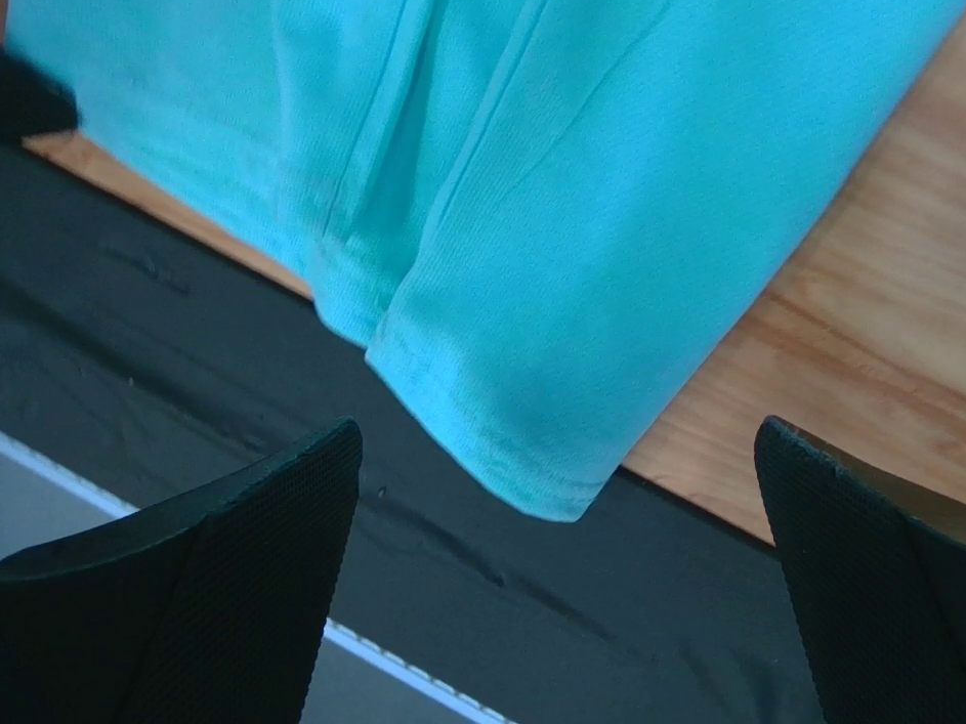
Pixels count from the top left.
How far away is the fabric near (535, 164) from the hand's fingertips in inches? Roughly is fine.
Answer:
3 inches.
